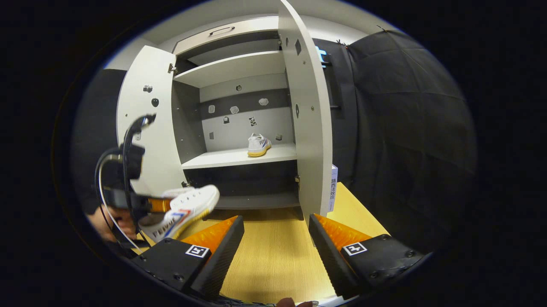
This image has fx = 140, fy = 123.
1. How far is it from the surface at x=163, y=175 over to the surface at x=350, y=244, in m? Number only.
0.508
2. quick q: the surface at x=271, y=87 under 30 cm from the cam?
no
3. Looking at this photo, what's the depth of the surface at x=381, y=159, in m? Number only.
0.707
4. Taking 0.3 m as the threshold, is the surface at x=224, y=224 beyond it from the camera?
no
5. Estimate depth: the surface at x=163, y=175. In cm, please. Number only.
34.7
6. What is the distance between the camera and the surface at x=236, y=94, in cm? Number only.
64.2
